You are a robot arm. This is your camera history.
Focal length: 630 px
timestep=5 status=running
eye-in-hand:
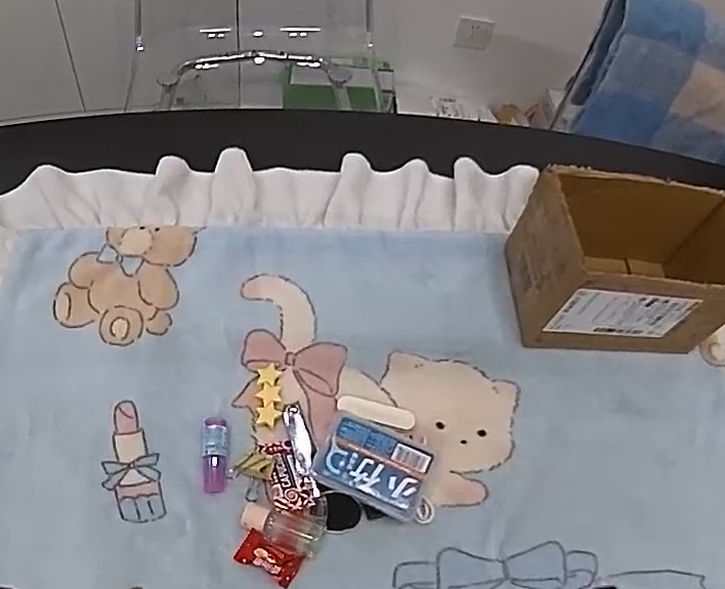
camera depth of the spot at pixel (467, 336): 50 cm
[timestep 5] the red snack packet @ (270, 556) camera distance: 38 cm
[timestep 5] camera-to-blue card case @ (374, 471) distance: 40 cm
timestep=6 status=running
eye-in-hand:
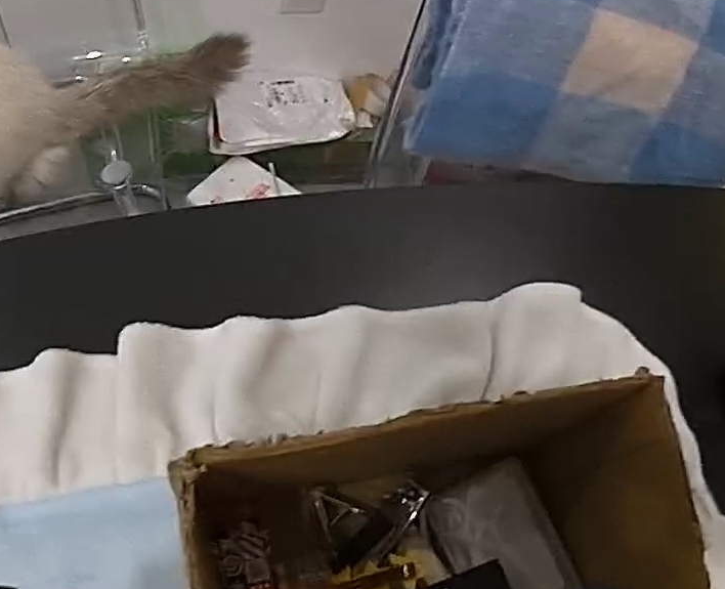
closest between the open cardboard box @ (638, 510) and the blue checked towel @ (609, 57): the open cardboard box
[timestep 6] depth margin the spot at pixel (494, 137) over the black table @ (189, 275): 24 cm
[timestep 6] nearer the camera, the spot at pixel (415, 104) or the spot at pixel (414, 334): the spot at pixel (414, 334)
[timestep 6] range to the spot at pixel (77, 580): 26 cm
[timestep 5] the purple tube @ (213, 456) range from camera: 42 cm
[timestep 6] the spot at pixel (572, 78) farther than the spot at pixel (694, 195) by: 8 cm
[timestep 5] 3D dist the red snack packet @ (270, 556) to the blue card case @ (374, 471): 9 cm
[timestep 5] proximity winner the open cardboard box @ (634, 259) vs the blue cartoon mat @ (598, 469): the blue cartoon mat
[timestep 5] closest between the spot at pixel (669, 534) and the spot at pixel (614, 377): the spot at pixel (669, 534)
